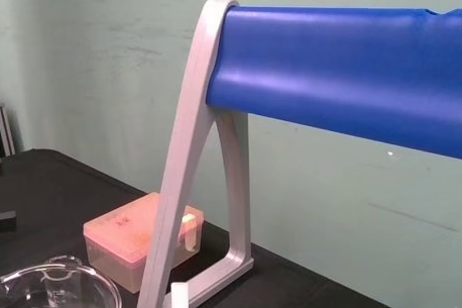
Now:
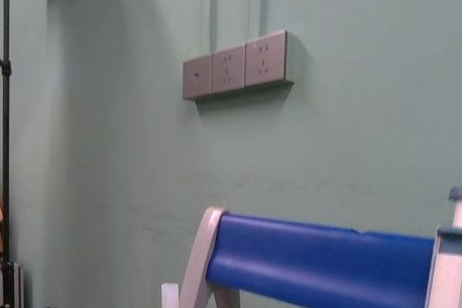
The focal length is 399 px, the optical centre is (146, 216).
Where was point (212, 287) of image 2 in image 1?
[214, 112]
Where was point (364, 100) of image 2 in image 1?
out of view
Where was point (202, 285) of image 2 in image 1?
[201, 111]
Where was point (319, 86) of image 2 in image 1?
out of view
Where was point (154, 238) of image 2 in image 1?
[143, 60]
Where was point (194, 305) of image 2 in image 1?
[191, 138]
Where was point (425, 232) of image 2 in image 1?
out of view
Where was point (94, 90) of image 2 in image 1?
out of view
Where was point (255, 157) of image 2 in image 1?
out of view
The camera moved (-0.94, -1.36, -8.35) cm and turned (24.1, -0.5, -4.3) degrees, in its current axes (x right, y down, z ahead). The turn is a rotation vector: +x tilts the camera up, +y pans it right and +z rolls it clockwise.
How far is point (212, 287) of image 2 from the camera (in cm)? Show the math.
In image 1: (214, 112)
Lens distortion: small
With the camera's turn undone = (214, 112) rotated by (-24.1, 0.5, 4.3) degrees = (218, 288)
Shift in x = 218 − 212 = 6 px, too small to triangulate
Depth by eye ≈ 40.0 cm
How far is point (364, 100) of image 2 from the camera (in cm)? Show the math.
In image 1: out of view, so can't triangulate
Depth by eye ≈ 64.0 cm
